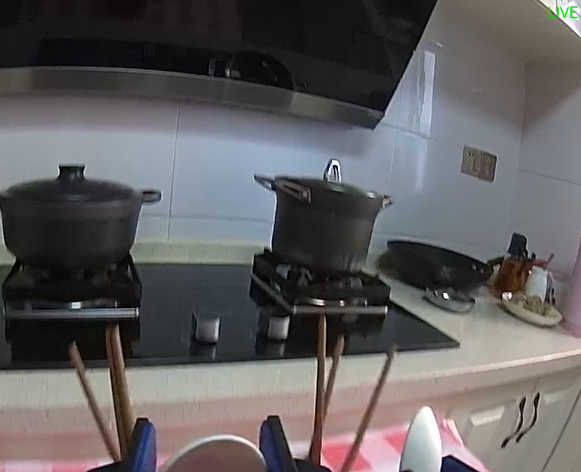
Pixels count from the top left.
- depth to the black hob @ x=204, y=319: 22.3in
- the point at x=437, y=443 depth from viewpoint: 7.5in
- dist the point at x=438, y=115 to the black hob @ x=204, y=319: 41.0in
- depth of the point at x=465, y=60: 50.7in
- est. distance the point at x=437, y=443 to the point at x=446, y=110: 50.3in
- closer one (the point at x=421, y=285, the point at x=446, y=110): The point at x=421, y=285
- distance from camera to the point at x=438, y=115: 50.4in
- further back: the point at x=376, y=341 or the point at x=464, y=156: The point at x=464, y=156
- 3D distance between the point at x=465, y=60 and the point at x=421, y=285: 30.5in
